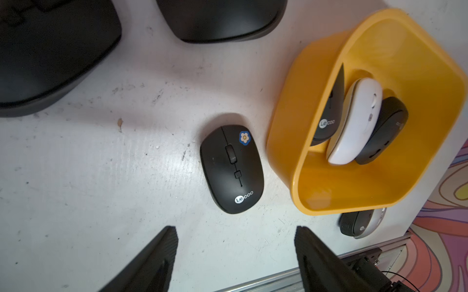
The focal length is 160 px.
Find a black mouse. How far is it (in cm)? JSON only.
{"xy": [231, 163], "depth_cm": 15.3}
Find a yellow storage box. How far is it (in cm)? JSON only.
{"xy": [389, 51], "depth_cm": 15.7}
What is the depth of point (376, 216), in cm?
32.7
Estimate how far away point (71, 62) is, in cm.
9.0
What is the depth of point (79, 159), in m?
0.129
